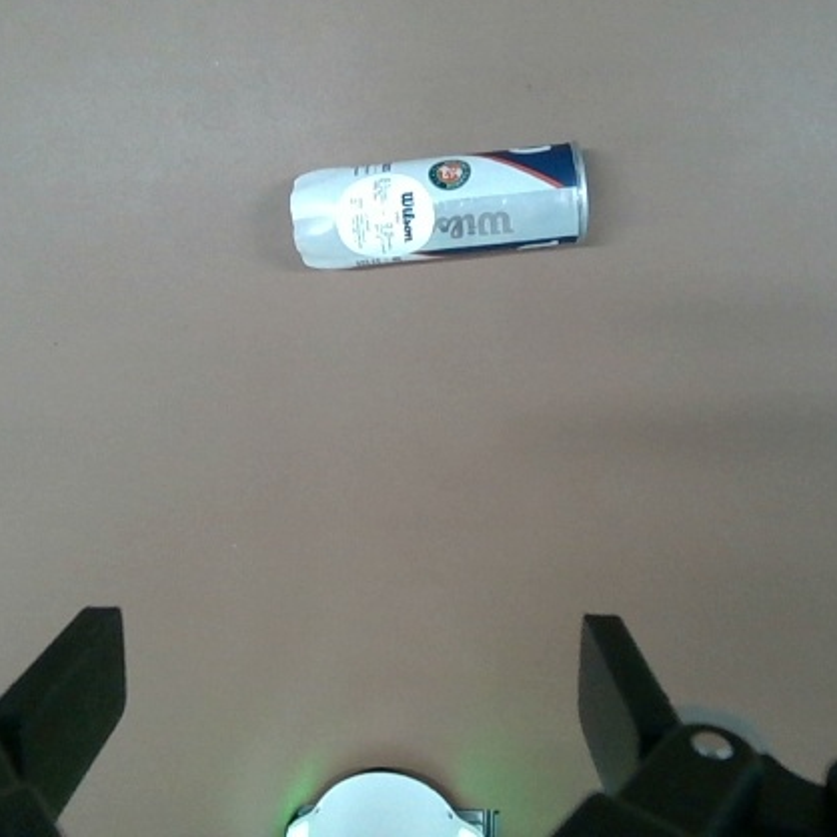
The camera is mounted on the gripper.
In the photo, the can is found to the right of the gripper.
The approach depth from the fingertips to the can is about 16 in.
